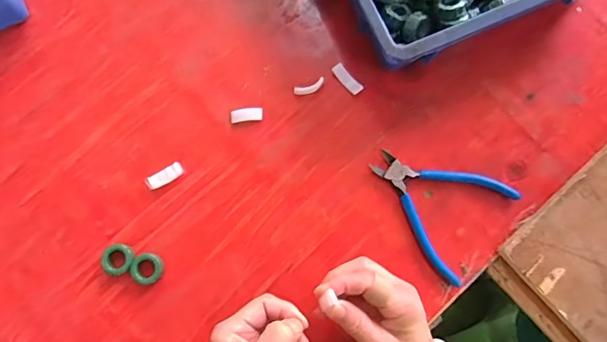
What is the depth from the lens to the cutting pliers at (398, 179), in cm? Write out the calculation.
Edges: (382, 149), (460, 286)
Actual size across the line of sight ≈ 16.4 cm
Apparent size = √((460 − 382)² + (286 − 149)²) = 158 px
Focal length ≈ 440 px
Distance = focal length × actual size / apparent size = 440 × 16.4 / 158 = 45.7 cm
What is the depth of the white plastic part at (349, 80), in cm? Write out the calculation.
Edges: (334, 66), (359, 92)
Actual size across the line of sight ≈ 4.1 cm
Apparent size = √((359 − 334)² + (92 − 66)²) = 36 px
Distance = focal length × actual size / apparent size = 440 × 4.1 / 36 = 50.1 cm
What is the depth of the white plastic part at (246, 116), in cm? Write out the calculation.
Edges: (230, 117), (263, 113)
Actual size across the line of sight ≈ 3.6 cm
Apparent size = √((263 − 230)² + (117 − 113)²) = 33 px
Distance = focal length × actual size / apparent size = 440 × 3.6 / 33 = 48.0 cm
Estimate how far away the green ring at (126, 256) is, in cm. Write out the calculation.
Edges: (100, 258), (134, 258)
Actual size across the line of sight ≈ 3.4 cm
Apparent size = 134 − 100 = 34 px
Distance = focal length × actual size / apparent size = 440 × 3.4 / 34 = 44.0 cm
